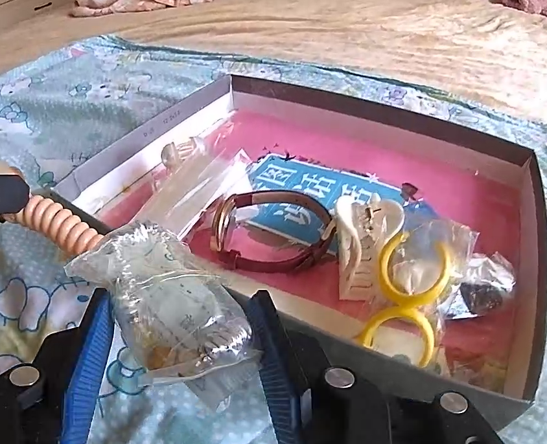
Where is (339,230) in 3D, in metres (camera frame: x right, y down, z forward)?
(0.038, 0.005, 0.226)

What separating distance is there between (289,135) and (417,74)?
0.823 feet

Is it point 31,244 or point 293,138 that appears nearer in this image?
point 31,244

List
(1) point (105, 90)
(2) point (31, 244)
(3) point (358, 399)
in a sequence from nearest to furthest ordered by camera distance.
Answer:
(3) point (358, 399) → (2) point (31, 244) → (1) point (105, 90)

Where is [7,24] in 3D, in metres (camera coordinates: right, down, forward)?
(-1.437, -1.126, 1.660)

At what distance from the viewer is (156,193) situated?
0.246m

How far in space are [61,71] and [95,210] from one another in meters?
0.400

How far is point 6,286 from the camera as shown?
221mm

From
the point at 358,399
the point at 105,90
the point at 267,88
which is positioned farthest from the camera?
the point at 105,90

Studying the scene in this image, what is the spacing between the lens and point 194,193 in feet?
0.788

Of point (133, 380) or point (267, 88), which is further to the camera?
point (267, 88)

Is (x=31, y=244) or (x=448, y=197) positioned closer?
(x=31, y=244)

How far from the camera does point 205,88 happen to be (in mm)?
352

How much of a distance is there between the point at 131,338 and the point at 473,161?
304 mm

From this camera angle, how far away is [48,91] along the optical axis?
46.7cm

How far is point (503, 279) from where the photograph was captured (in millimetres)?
190

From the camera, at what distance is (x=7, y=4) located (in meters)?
1.599

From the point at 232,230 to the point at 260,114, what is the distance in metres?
0.176

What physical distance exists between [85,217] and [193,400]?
0.123 m

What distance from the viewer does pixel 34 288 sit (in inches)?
8.66

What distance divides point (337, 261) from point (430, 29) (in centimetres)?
65.2

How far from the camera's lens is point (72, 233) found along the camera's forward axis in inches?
6.40

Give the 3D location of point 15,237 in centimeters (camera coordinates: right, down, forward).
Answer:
(-19.0, 1.3, 25.2)
